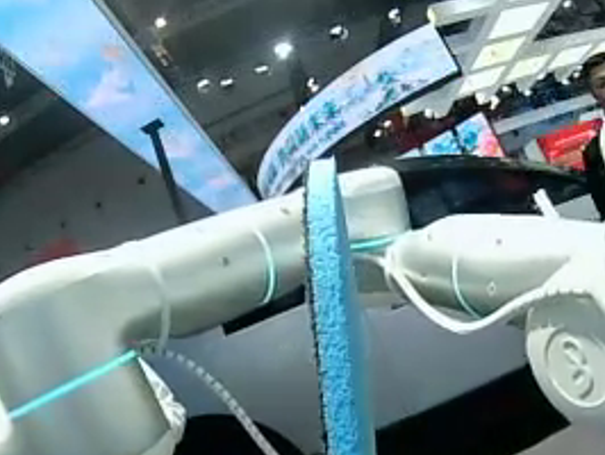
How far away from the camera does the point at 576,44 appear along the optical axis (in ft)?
21.114

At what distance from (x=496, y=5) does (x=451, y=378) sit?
5.766 metres

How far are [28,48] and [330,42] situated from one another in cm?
388.4

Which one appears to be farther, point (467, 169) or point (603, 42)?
point (603, 42)

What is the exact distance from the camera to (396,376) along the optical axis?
2.524 meters

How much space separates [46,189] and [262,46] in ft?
11.406

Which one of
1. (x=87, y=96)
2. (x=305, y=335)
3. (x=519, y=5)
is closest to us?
(x=305, y=335)

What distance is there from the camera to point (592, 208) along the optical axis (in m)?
2.586

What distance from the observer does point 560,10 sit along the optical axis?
6303mm

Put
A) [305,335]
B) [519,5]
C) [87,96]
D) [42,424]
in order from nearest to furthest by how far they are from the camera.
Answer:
[42,424], [305,335], [87,96], [519,5]

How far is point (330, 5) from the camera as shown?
230.26 inches

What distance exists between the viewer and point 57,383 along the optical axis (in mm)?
308

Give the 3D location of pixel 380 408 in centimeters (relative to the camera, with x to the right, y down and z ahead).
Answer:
(42.4, 99.0, 250.1)

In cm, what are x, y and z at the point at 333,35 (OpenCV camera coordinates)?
(34.5, -263.3, 622.0)

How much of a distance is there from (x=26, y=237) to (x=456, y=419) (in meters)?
5.868

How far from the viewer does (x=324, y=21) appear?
6046 millimetres

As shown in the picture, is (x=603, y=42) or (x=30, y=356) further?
(x=603, y=42)

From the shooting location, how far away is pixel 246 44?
6.064 metres

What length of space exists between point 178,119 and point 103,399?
6309mm

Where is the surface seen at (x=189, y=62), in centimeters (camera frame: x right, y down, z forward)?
(-150.1, -219.9, 601.5)

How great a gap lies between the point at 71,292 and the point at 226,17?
5.940 m

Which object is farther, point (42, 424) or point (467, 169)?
point (467, 169)

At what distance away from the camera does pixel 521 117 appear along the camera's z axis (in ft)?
20.998
